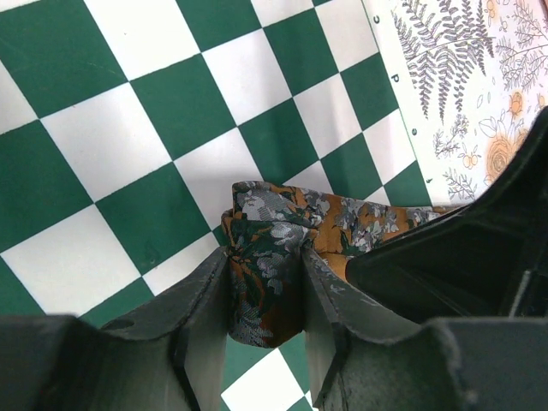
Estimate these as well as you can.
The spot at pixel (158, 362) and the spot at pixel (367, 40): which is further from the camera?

the spot at pixel (367, 40)

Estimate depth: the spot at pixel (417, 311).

6.4 inches

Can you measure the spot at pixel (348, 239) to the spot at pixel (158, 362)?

6.6 inches

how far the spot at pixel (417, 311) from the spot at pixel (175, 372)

5.3 inches

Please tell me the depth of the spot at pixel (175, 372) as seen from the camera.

2.2 inches

